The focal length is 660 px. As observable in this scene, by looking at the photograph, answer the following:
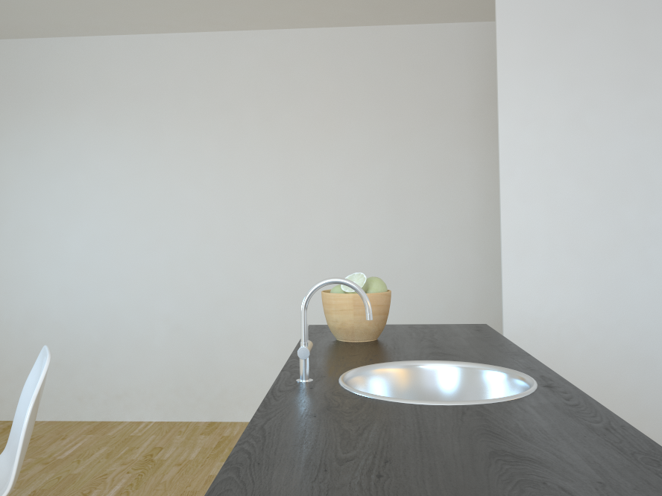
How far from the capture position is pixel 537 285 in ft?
10.2

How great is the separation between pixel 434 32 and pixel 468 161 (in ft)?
3.01

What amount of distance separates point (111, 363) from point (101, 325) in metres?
0.27

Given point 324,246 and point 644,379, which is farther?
point 324,246

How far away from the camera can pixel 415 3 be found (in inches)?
160

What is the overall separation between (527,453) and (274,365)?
3.72 meters

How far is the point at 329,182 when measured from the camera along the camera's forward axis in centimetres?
450

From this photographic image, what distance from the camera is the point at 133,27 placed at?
441 centimetres

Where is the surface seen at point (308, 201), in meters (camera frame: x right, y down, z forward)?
(-0.16, -0.32, 4.51)

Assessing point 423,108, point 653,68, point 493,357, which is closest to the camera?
point 493,357

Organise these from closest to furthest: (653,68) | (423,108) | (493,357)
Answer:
1. (493,357)
2. (653,68)
3. (423,108)

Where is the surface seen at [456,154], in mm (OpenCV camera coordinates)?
(850, -634, 4462)

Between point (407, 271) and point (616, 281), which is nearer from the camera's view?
point (616, 281)

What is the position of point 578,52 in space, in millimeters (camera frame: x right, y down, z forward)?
(1163, -919, 3082)

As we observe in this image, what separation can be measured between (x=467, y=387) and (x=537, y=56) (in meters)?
2.09

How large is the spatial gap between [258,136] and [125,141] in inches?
37.0

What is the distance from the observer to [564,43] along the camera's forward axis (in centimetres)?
309

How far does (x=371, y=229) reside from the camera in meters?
4.50

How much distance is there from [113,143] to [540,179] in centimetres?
294

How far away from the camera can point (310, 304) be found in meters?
4.52

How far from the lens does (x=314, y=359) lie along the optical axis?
1.64m

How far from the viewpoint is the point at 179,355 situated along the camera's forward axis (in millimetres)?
4573

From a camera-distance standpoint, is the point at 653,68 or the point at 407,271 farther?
the point at 407,271
